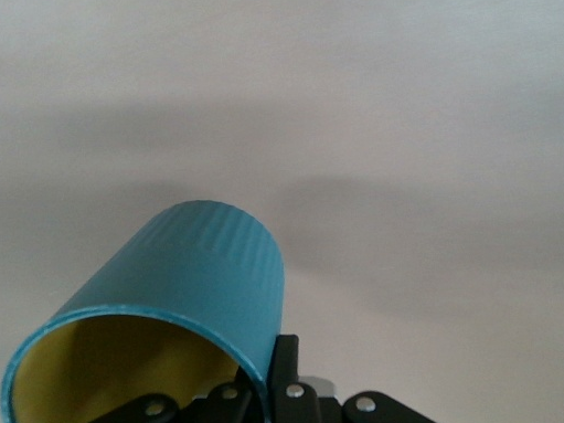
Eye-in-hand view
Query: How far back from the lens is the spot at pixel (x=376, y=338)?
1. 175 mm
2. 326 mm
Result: 2. 326 mm
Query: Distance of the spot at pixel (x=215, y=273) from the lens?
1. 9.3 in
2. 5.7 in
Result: 2. 5.7 in
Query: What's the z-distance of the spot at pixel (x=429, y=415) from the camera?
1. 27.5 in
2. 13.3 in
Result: 2. 13.3 in
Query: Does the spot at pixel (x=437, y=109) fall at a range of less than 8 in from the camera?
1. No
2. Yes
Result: 1. No
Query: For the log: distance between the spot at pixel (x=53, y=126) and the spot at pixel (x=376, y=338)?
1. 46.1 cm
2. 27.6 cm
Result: 2. 27.6 cm
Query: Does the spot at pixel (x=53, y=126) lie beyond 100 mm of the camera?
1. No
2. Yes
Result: 2. Yes
